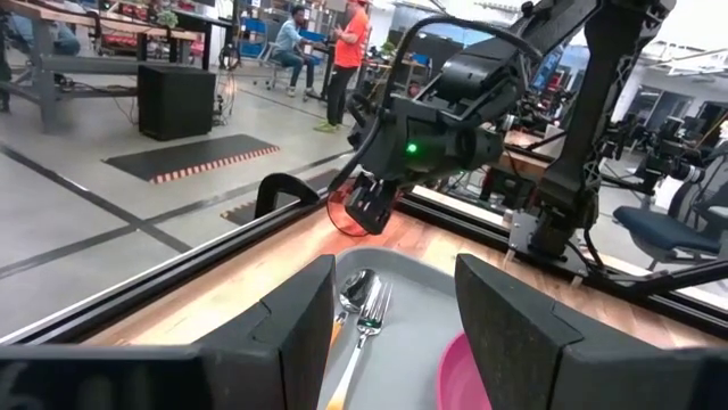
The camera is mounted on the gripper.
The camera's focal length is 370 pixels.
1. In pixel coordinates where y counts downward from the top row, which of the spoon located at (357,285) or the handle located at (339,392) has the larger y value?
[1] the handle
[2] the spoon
1
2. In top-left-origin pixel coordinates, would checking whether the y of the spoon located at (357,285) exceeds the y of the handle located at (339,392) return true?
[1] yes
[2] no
2
